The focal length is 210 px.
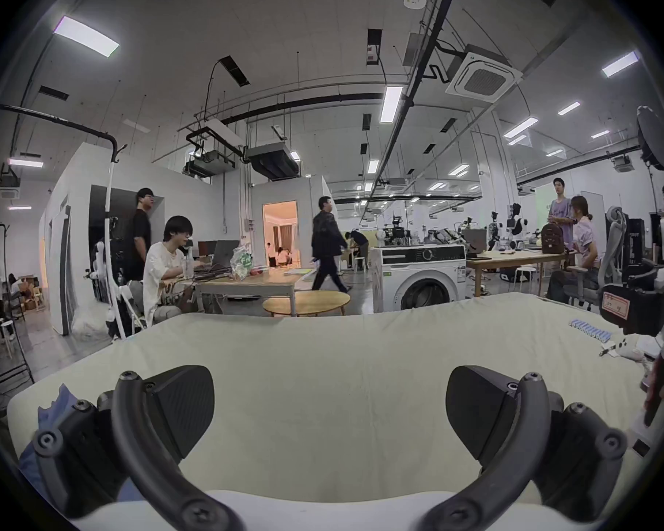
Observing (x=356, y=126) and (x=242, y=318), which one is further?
(x=356, y=126)

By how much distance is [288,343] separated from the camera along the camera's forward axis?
0.657 metres

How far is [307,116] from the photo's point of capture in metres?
5.506

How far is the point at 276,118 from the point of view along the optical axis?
17.640ft

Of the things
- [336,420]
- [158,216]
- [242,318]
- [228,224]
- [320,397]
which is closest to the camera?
[336,420]

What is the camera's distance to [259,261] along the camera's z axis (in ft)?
20.620

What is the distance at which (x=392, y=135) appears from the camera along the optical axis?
4616mm

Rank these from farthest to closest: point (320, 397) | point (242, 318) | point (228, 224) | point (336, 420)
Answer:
point (228, 224) → point (242, 318) → point (320, 397) → point (336, 420)

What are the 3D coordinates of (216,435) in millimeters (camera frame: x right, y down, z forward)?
(-199, 297, 245)

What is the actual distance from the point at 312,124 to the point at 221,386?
24.932 feet

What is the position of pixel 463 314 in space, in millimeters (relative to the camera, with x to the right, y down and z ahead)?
(563, 206, 759)

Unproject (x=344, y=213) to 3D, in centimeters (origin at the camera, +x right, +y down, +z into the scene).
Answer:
(49.2, -202.4, 799.3)

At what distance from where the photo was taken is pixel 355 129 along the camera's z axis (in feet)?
21.935

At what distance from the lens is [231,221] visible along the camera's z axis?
5.489 metres

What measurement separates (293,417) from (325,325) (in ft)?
1.690

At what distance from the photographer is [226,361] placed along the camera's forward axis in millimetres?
514

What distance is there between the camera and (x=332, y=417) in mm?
316

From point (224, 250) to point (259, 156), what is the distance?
4.290 meters

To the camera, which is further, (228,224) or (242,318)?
(228,224)

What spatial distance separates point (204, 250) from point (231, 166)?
8.315ft

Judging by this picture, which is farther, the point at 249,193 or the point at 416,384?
the point at 249,193

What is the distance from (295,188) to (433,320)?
607.3cm

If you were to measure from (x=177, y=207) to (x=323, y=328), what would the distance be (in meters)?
5.073
